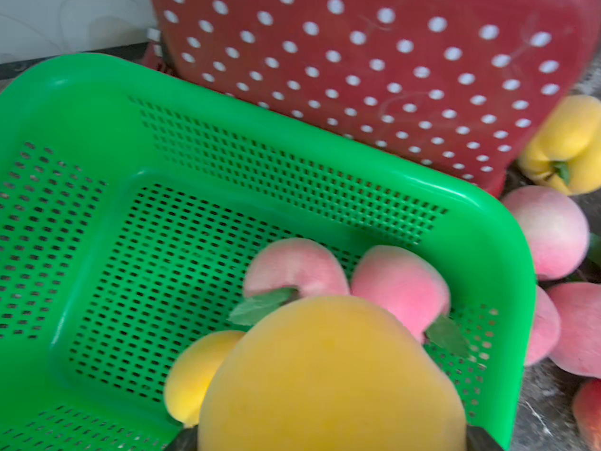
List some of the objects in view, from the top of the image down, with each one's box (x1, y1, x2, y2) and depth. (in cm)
- pink peach: [502, 186, 589, 280]; 24.7 cm
- pink peach: [243, 238, 349, 298]; 22.1 cm
- pink peach: [351, 246, 450, 342]; 22.3 cm
- pink peach: [525, 287, 561, 366]; 23.3 cm
- small yellow fruit: [164, 331, 245, 427]; 20.5 cm

